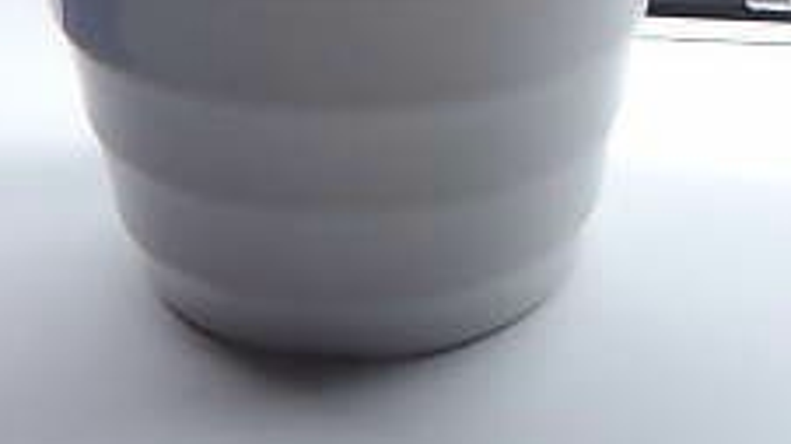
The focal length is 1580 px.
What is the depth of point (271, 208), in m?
0.348
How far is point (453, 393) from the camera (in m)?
0.368
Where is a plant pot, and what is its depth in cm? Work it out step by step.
Position in the image: (348, 61)
Endpoints: (62, 15), (632, 28)
Size in the image = √((632 - 62)² + (28 - 15)²) = 570 px
Real size ≈ 12.5 cm
Distance from the camera = focal length · real size / size in the image = 1580 · 12.5 / 570 = 34.6 cm
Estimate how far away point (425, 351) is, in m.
0.378
